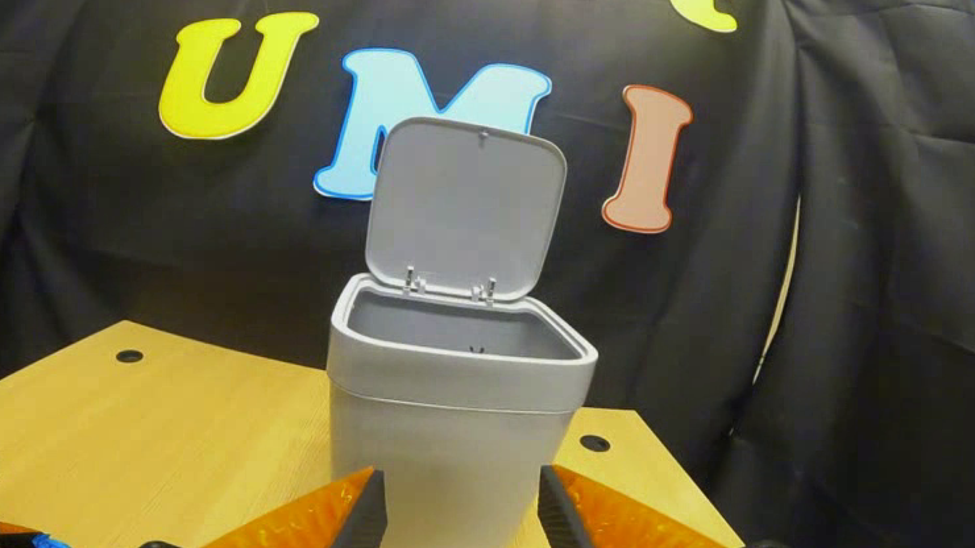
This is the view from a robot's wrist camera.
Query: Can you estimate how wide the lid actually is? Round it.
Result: roughly 18 centimetres
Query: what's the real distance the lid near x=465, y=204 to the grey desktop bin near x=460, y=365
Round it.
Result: roughly 20 centimetres
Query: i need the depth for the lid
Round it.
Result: roughly 40 centimetres
